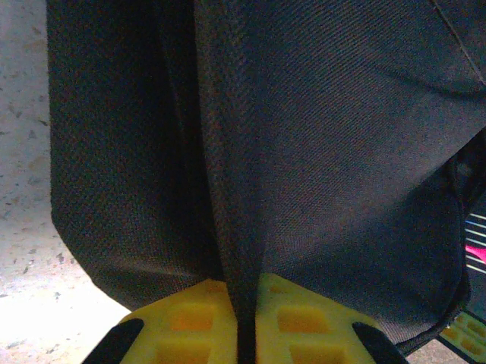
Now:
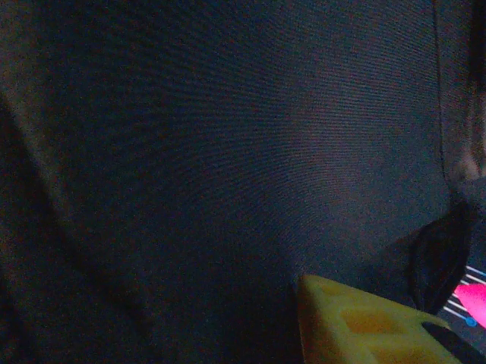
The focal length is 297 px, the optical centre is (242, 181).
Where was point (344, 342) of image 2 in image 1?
on the gripper
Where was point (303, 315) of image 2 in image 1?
on the gripper
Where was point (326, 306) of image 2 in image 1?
on the gripper
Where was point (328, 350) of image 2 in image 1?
on the gripper
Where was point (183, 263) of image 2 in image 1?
moved
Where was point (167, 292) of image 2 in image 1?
on the gripper
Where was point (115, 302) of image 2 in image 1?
on the gripper
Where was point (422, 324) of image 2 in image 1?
on the gripper
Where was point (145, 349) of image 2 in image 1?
on the gripper
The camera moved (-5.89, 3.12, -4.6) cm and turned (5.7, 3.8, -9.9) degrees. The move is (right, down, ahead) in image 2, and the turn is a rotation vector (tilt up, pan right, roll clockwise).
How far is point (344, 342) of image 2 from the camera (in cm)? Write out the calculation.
Same point in image 1: it moves with the camera, so can't triangulate
Depth by eye ≈ 5.6 cm
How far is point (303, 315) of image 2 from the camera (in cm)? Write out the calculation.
Same point in image 1: it moves with the camera, so can't triangulate
Depth by eye ≈ 8.3 cm
